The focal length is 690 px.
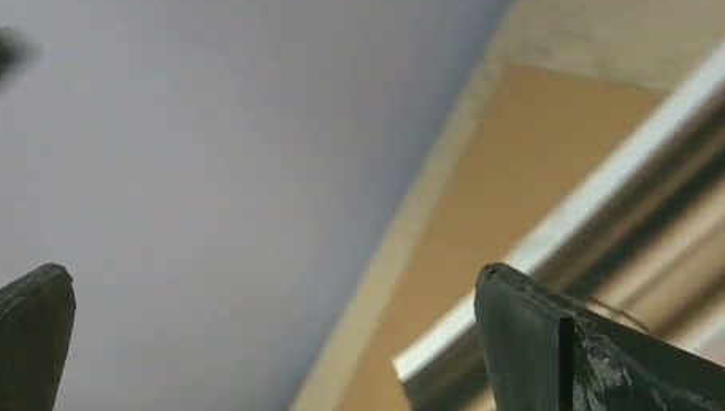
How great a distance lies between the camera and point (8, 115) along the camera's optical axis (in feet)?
1.80

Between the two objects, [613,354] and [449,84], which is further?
[449,84]

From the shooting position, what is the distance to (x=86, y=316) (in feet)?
2.00

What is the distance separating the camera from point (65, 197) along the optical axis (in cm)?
58.9

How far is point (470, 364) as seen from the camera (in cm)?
45.8

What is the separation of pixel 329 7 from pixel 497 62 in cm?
14.9

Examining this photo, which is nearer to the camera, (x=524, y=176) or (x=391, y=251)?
(x=524, y=176)

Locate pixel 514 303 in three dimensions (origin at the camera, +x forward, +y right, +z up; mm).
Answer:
(131, 28, -18)

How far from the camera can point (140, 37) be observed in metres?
0.56

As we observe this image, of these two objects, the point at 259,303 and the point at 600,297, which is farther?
the point at 259,303

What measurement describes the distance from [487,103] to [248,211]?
9.35 inches

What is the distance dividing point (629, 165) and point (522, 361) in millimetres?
304

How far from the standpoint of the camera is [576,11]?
497 mm

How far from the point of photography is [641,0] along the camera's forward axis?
445mm

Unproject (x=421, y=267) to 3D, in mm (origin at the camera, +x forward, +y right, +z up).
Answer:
(556, 44, -49)

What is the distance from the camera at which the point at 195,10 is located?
56.2cm

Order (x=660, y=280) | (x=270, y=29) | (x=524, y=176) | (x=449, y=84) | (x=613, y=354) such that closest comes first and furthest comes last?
1. (x=613, y=354)
2. (x=660, y=280)
3. (x=524, y=176)
4. (x=270, y=29)
5. (x=449, y=84)

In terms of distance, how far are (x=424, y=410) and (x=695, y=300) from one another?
0.679ft

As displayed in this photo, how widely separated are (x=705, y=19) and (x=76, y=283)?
0.54 metres

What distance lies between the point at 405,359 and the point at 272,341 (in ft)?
0.74

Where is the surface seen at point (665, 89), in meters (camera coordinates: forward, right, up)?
(0.400, 0.165, 0.064)

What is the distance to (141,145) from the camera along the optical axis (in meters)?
0.59

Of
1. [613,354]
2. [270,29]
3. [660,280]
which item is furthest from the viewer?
[270,29]
